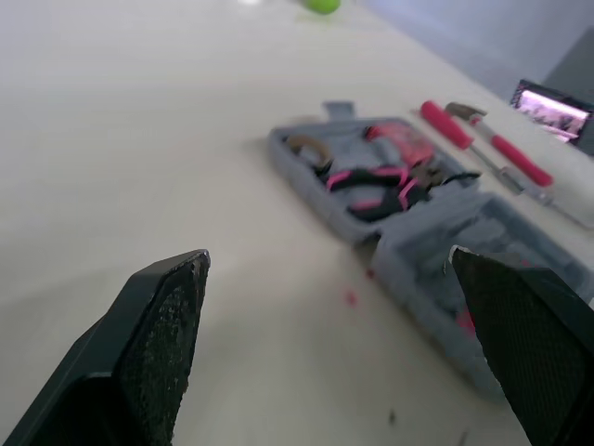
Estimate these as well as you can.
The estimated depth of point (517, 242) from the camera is twelve inches.
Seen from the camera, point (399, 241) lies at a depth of nine inches.
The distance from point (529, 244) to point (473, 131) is eleven inches.
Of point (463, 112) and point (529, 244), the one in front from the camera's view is point (529, 244).
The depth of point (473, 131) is twenty-one inches.
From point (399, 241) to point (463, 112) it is sixteen inches.
